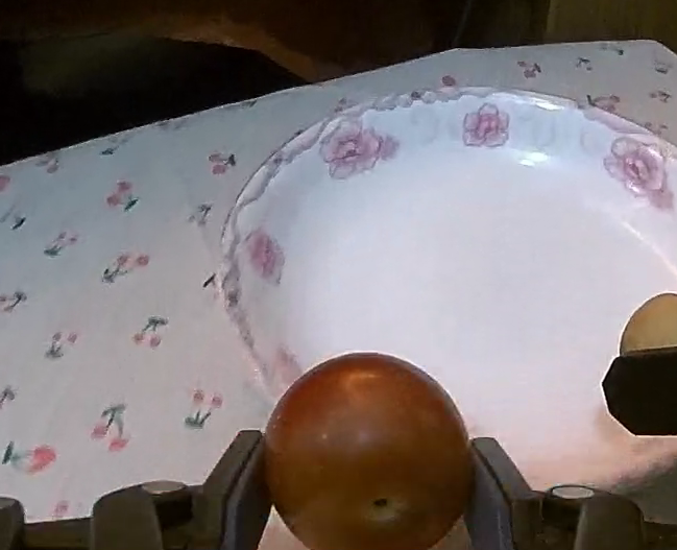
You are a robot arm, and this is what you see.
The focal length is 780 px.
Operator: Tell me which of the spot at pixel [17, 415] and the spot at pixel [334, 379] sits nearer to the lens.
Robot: the spot at pixel [334, 379]
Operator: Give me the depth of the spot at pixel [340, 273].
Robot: 0.268 meters
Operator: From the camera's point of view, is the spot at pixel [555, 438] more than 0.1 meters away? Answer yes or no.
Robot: yes
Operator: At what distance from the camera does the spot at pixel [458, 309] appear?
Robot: 0.259 meters
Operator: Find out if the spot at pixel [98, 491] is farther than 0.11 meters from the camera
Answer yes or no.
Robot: yes
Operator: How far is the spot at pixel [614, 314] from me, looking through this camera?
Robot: 0.252 meters
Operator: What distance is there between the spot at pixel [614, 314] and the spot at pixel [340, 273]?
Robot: 0.095 meters
